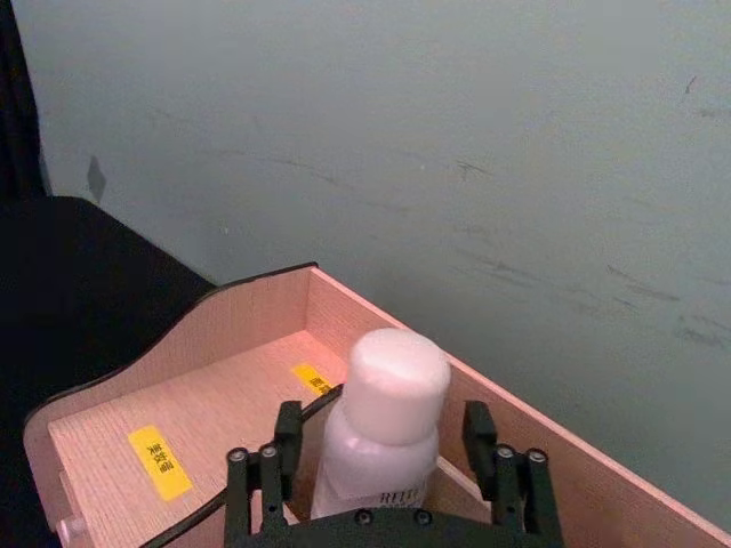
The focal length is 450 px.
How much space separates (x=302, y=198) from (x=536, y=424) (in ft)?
0.941

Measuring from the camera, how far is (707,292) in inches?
9.40

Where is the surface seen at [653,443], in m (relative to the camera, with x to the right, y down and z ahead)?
(0.183, 0.106, 0.279)

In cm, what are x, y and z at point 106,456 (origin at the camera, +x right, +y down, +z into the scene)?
(-13.0, 9.3, 22.7)

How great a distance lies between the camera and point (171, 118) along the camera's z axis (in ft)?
1.721

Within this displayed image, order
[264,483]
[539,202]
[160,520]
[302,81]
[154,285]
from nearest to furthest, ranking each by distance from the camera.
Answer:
1. [264,483]
2. [160,520]
3. [539,202]
4. [302,81]
5. [154,285]

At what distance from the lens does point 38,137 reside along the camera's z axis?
2.672ft

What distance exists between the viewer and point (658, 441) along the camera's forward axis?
0.277 meters

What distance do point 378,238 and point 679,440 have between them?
0.245 metres

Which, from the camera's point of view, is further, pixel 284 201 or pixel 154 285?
pixel 154 285

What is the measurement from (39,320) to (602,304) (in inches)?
19.86

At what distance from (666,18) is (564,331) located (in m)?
0.181

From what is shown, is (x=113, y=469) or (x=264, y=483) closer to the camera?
(x=264, y=483)

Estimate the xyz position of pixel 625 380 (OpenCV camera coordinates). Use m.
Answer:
(0.165, 0.067, 0.280)

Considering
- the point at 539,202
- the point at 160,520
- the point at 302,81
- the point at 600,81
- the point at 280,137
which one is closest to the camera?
the point at 160,520

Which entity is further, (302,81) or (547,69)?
(302,81)

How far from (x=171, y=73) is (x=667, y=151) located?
48.7 cm

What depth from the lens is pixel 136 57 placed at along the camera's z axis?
0.537 m

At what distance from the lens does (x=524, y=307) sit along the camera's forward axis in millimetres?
310

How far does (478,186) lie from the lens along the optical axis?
1.004 feet

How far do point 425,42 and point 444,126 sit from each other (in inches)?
2.21

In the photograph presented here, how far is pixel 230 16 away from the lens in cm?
41.4

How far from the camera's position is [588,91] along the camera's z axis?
0.247m
